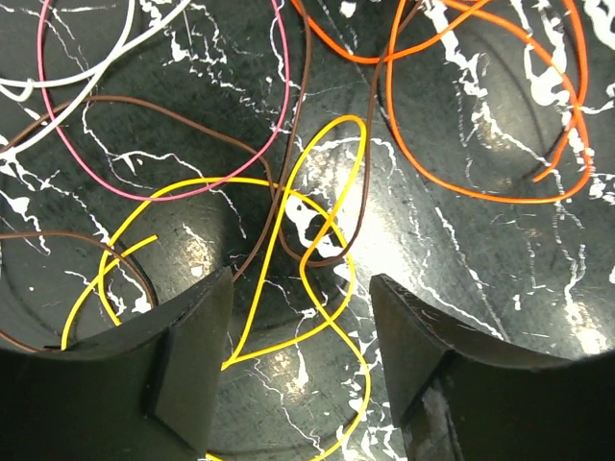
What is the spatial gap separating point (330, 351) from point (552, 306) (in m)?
0.120

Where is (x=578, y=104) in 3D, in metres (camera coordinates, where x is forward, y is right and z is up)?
(0.179, 0.130, 0.063)

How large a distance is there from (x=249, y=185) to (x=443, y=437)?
128 mm

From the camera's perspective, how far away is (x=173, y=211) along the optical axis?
0.171 m

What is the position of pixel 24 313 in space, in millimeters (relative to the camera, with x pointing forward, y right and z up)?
(173, -133, -37)

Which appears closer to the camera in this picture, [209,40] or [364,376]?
[209,40]

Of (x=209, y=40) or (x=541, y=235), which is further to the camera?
(x=541, y=235)

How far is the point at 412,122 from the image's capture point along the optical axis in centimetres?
17.4

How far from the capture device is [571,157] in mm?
183

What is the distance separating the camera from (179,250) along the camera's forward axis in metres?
0.175

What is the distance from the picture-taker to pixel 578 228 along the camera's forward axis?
0.190 meters

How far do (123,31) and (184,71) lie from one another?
29 mm

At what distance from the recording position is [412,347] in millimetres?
97

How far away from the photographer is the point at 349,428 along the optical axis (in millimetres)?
198

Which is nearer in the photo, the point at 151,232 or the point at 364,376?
the point at 151,232

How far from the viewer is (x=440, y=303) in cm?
19.1

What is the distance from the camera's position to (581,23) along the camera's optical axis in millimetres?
173

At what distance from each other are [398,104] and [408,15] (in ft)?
0.126

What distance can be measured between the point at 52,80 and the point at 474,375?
189mm

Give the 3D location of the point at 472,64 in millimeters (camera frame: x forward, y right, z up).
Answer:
(172, 76, 78)

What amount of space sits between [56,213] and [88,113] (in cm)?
4.7
